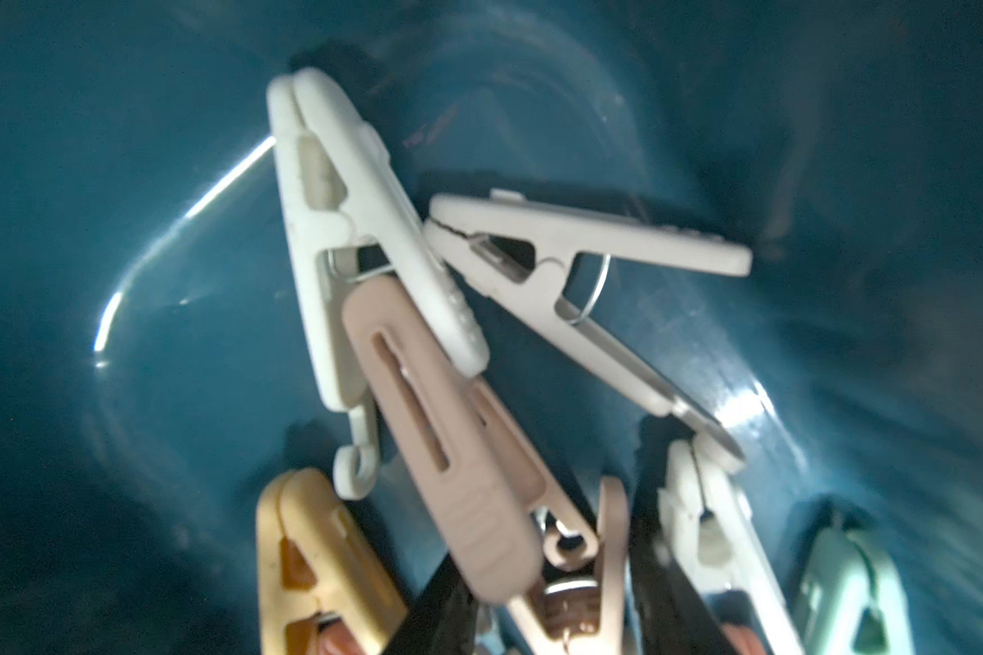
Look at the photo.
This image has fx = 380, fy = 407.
How far does the camera sit from the pink clothespin at 573,617? Round it.
Answer: 9 centimeters.
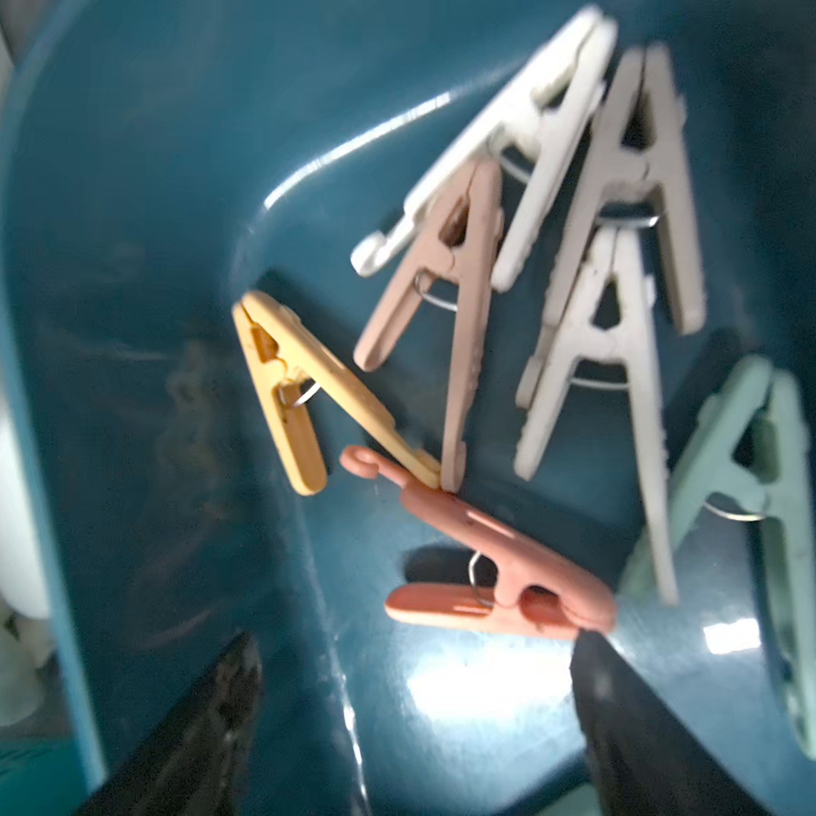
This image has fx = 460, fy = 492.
How far does the camera sit from the loose clothespins at 594,282? Round it.
Answer: 10 centimeters.
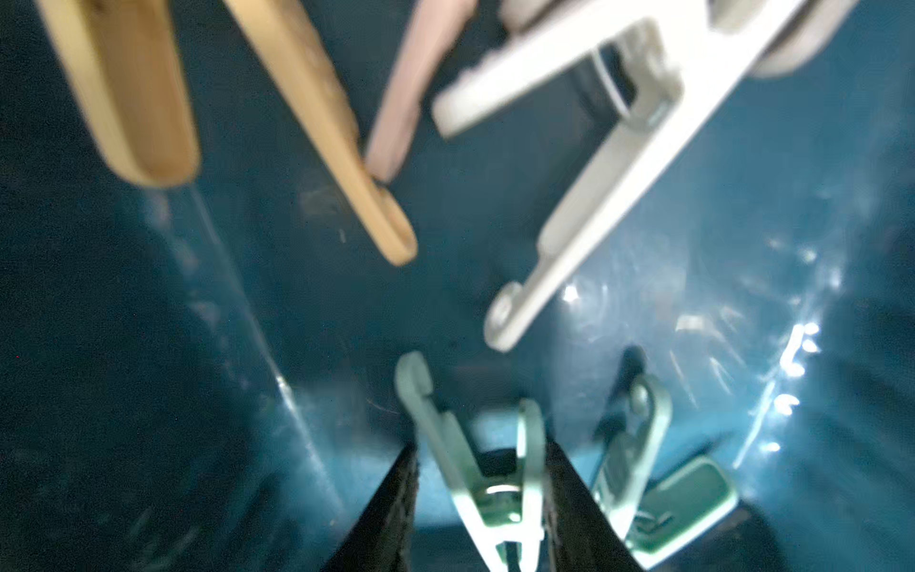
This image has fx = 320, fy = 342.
How far does the camera sit from the bin at 148,396? Round it.
Answer: 6 centimeters.
